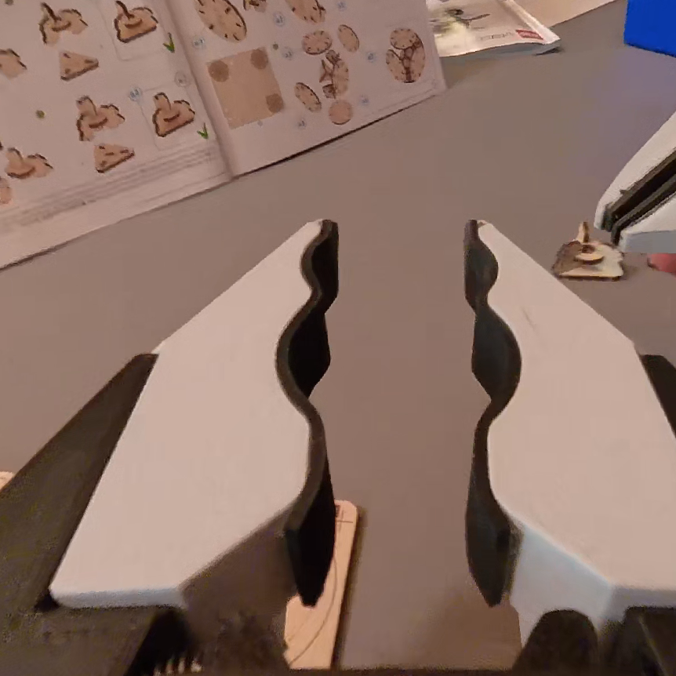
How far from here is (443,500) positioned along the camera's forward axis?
0.206 metres

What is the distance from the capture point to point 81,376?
0.870ft

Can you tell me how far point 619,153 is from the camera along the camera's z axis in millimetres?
357

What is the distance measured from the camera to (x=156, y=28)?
1.084 ft

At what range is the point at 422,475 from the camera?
0.214 metres

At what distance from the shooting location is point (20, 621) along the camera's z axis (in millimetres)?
67

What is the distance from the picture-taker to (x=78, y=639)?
0.214 feet
